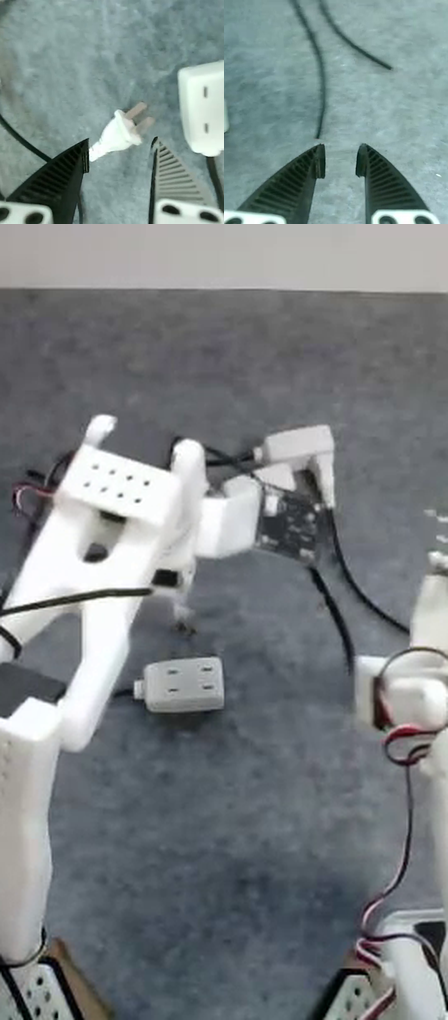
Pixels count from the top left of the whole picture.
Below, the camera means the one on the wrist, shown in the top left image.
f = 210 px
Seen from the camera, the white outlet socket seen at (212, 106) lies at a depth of 11 centimeters.
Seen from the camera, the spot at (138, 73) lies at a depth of 13 centimeters.
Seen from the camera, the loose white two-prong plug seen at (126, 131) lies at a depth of 13 centimeters.
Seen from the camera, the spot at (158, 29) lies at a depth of 12 centimeters.
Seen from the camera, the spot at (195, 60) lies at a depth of 12 centimeters.
